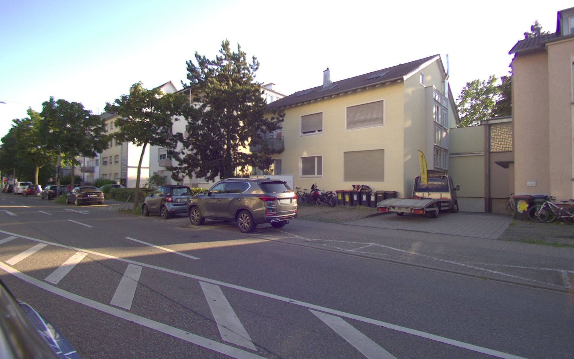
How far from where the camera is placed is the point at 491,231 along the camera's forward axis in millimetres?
10312

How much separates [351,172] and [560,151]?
1046 cm

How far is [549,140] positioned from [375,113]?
28.5 ft

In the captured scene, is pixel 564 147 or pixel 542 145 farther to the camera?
pixel 542 145

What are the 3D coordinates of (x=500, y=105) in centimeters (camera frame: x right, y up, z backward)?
(3017, 982, -4139)

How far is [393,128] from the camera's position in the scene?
59.9 feet

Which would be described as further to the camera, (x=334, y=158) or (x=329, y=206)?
(x=334, y=158)

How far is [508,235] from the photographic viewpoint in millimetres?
9292

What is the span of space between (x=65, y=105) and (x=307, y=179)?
1997cm

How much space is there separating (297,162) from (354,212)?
829 cm

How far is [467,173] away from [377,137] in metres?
11.8

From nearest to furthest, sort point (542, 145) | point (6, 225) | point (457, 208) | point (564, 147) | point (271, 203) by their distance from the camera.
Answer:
point (271, 203)
point (6, 225)
point (564, 147)
point (542, 145)
point (457, 208)

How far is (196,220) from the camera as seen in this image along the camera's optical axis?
1178cm

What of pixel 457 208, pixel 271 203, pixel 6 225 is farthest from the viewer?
pixel 457 208

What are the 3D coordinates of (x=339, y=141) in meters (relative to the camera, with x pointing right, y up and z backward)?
(3.98, 2.49, -20.74)

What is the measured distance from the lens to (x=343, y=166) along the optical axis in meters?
20.5

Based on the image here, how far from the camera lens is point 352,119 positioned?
2019cm

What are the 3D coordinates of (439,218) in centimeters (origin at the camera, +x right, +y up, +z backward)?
(726, -180, -1378)

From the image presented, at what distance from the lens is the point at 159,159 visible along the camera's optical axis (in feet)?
120

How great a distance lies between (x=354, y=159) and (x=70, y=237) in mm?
16218

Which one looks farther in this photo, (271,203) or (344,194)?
(344,194)

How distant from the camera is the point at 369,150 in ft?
63.1

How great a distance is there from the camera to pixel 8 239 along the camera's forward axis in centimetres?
772
